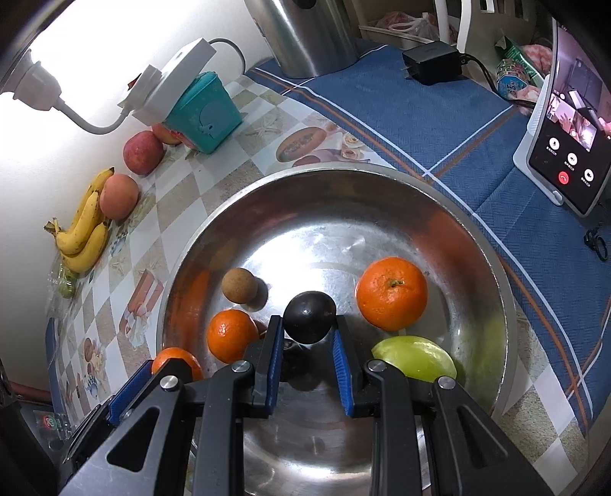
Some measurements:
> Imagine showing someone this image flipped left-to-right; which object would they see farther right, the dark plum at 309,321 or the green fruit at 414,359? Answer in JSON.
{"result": "the dark plum"}
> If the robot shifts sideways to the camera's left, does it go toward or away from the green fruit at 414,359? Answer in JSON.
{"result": "away from"}
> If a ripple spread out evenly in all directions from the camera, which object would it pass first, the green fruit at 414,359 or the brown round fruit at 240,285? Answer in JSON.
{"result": "the green fruit"}
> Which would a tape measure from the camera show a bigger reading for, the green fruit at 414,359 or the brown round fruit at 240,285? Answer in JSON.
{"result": "the brown round fruit"}
